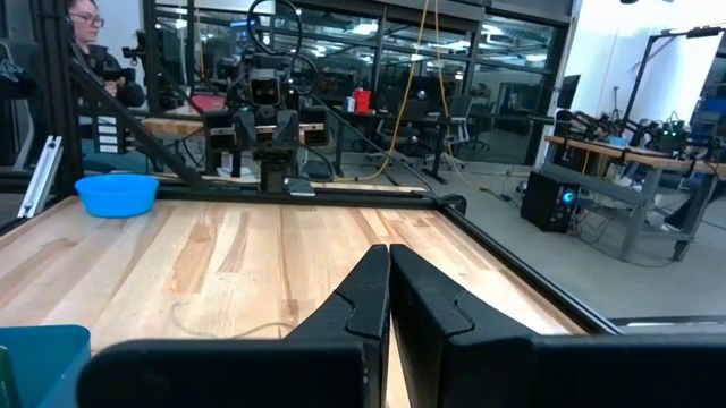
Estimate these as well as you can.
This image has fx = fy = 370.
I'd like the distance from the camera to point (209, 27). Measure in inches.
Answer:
About 130.2 in.
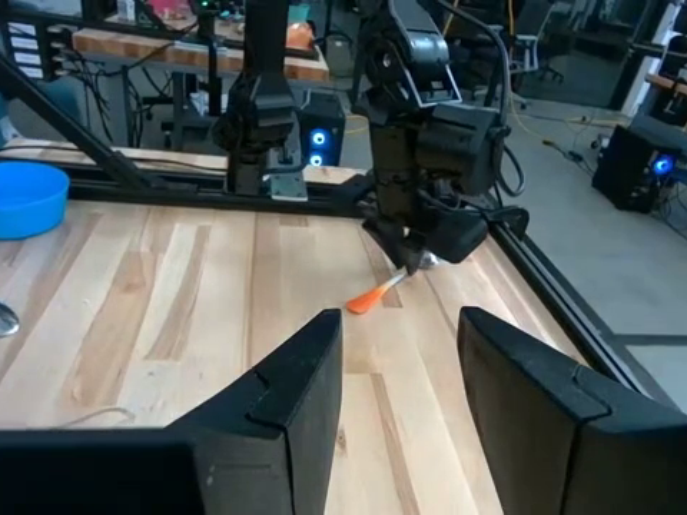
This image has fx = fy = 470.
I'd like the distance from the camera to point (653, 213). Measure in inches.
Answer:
About 127.7 in.
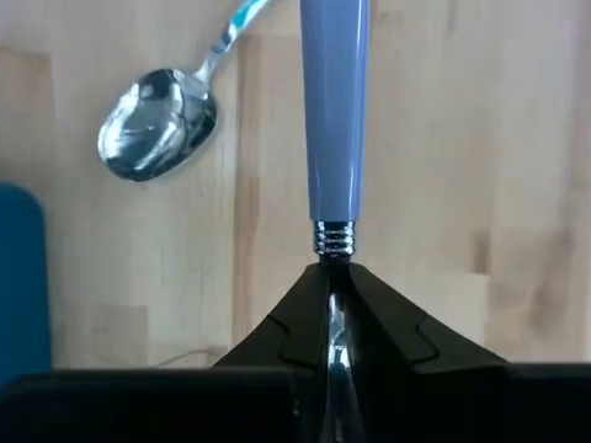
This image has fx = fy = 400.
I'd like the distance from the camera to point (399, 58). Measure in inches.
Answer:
About 7.4 in.
